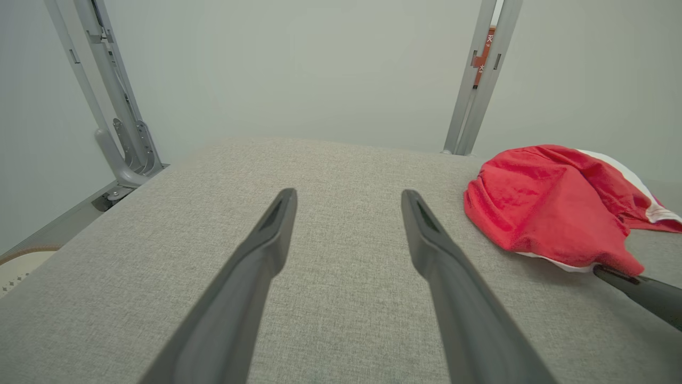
<question>depth from camera for point (542, 128)
(a) 41 cm (b) 111 cm (c) 68 cm (d) 25 cm</question>
<answer>c</answer>
<question>What's the z-distance of the garment located at (543, 213) from the camera?
(a) 25 cm (b) 13 cm (c) 7 cm (d) 4 cm</question>
<answer>a</answer>
<question>Distance of point (74, 333) from the lens?
(a) 19 cm (b) 38 cm</question>
<answer>a</answer>
<question>So which is further, point (602, 39) or point (122, 193)?
(a) point (122, 193) (b) point (602, 39)</question>
<answer>a</answer>
